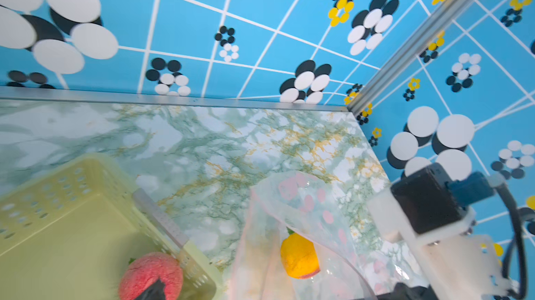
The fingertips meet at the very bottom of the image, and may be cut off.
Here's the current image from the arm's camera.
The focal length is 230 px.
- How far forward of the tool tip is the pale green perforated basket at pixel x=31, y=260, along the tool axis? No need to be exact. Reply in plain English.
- The fingertips would draw level with the pale green perforated basket at pixel x=31, y=260 after a forward move of 12 centimetres.
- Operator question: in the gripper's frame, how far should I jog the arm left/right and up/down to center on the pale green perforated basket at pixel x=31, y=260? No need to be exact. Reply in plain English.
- To center the pale green perforated basket at pixel x=31, y=260 on the tool axis, the gripper moves 27 centimetres left and 12 centimetres down.
